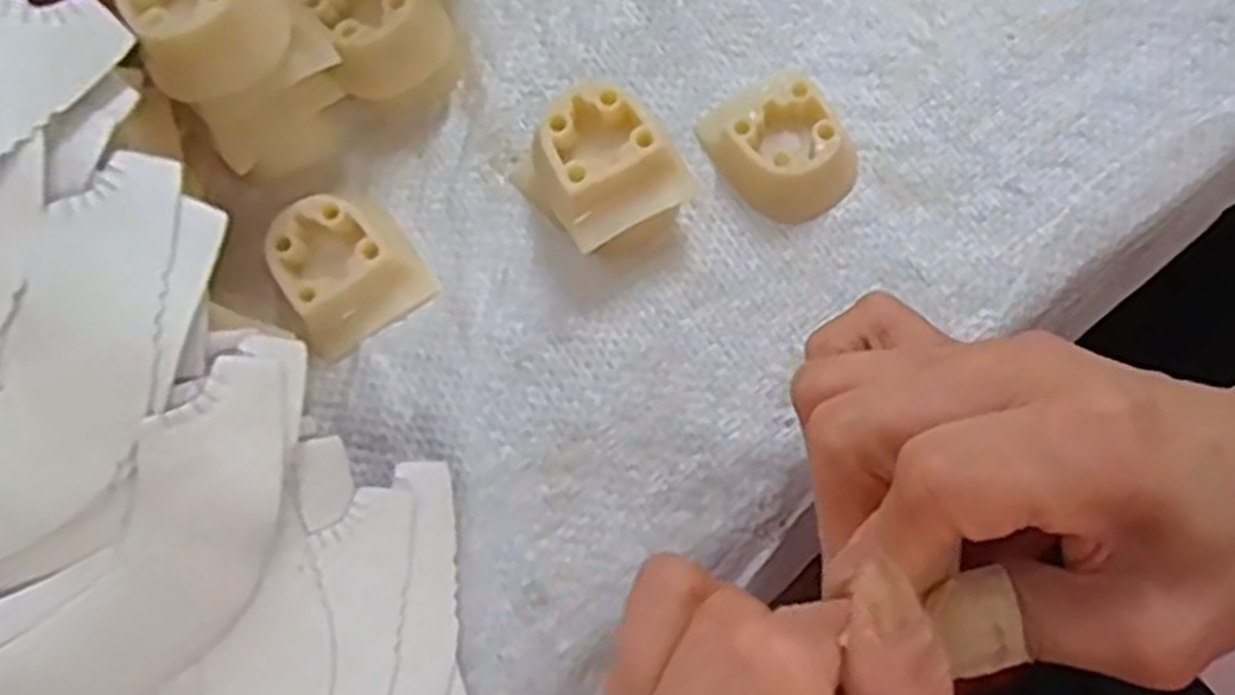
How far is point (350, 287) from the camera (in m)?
0.27
